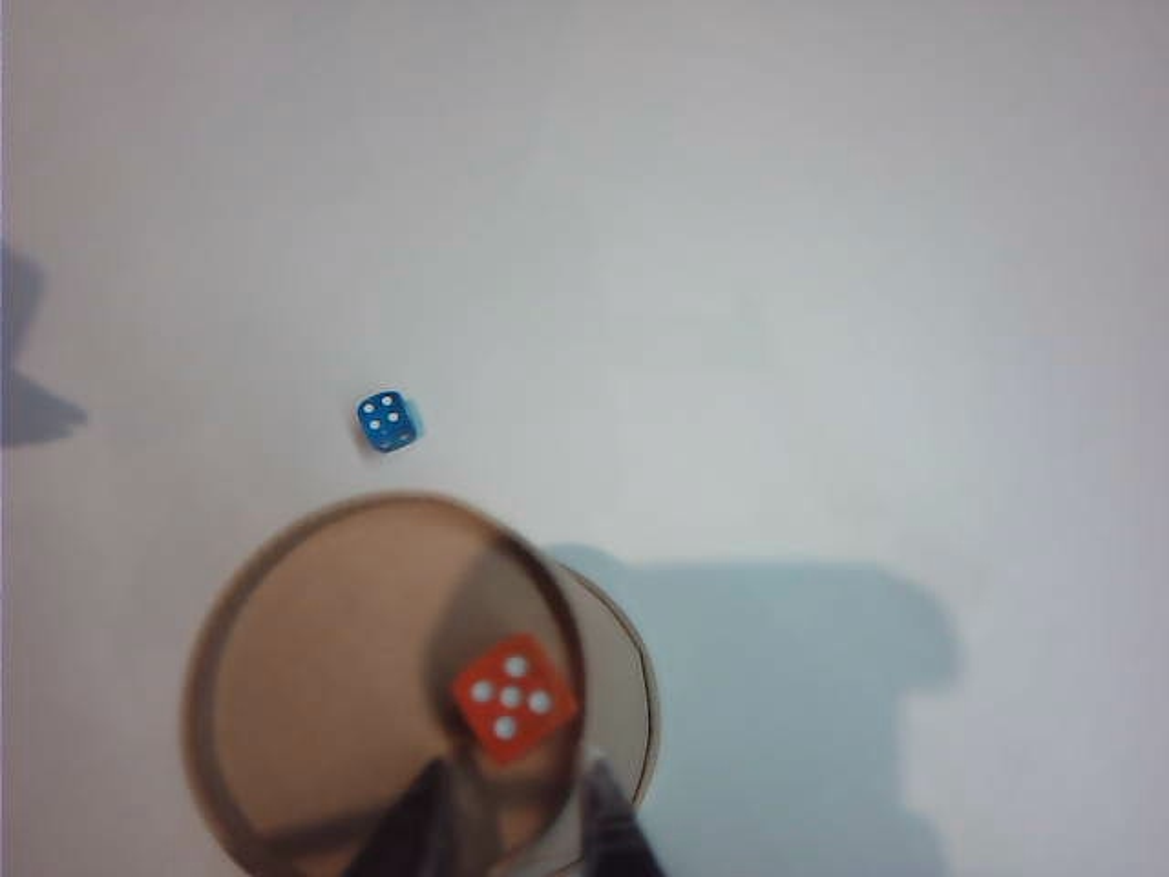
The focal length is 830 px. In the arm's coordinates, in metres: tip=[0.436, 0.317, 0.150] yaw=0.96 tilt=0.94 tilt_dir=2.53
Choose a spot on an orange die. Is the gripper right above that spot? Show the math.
Orange die: at (514, 698)
Going straight down, the gripper lands at: (521, 760)
Error right in the picture ≈ -0.001 m
Error up in the picture ≈ 0.007 m
Picture right, in the arm's axes = (cos(yaw), sin(yaw)) = (cos(0.96), sin(0.96)) = (0.574, 0.819)
Picture up, in the arm's axes = (-sin(yaw), cos(yaw)) = (-0.819, 0.574)
Move = error right × picture right + error up × picture up = -0.001 × (0.574, 0.819) + 0.007 × (-0.819, 0.574) = (-0.006, 0.003) m
Target = tip + move = (0.436, 0.317) + (-0.006, 0.003) = (0.430, 0.320) m
Distance to move = √((-0.006)² + 0.003²) = 0.007 m
Lined up (within 0.02 m)? 0.007 < 0.02, so yes
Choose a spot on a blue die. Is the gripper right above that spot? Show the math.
Blue die: at (384, 415)
Going straight down, the gripper lands at: (521, 760)
Error right in the picture ≈ -0.047 m
Error up in the picture ≈ 0.081 m
Picture right, in the arm's axes = (cos(yaw), sin(yaw)) = (cos(0.96), sin(0.96)) = (0.574, 0.819)
Picture up, in the arm's axes = (-sin(yaw), cos(yaw)) = (-0.819, 0.574)
Move = error right × picture right + error up × picture up = -0.047 × (0.574, 0.819) + 0.081 × (-0.819, 0.574) = (-0.093, 0.008) m
Target = tip + move = (0.436, 0.317) + (-0.093, 0.008) = (0.343, 0.325) m
Distance to move = √((-0.093)² + 0.008²) = 0.093 m
Lined up (within 0.02 m)? 0.093 ≥ 0.02, so no
